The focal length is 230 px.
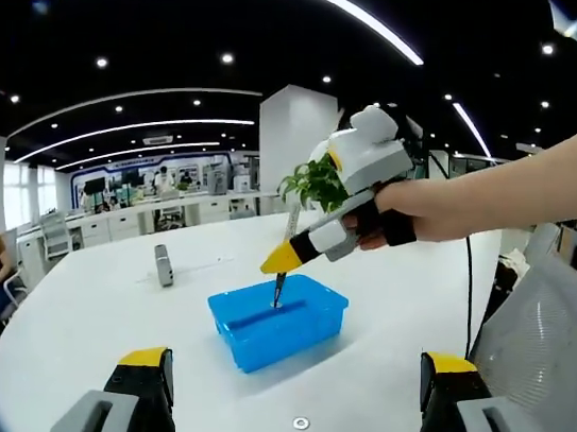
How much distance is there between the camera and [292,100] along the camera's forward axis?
2903 millimetres

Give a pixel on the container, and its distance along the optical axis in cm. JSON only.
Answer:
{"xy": [314, 325], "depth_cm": 25.3}

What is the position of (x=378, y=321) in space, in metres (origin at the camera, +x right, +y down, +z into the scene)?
(0.142, 0.163, 0.304)

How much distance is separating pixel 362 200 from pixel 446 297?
0.338 metres

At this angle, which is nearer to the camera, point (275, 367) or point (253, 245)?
point (275, 367)

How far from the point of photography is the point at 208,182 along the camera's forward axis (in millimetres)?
3261

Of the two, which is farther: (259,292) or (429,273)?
(429,273)

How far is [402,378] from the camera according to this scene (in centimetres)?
18.3

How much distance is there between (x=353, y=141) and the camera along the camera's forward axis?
199mm

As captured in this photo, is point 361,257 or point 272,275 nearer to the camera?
point 272,275

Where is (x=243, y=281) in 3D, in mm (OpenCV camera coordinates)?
(-97, 140, 460)

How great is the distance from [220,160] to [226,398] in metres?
5.542

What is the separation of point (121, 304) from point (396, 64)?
3.430m

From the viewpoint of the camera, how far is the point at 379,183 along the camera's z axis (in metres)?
0.192

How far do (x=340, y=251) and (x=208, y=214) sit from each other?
2.693 metres

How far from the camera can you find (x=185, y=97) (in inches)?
135.23

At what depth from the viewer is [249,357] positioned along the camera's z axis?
0.680ft

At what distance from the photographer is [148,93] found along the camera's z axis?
9.396 ft
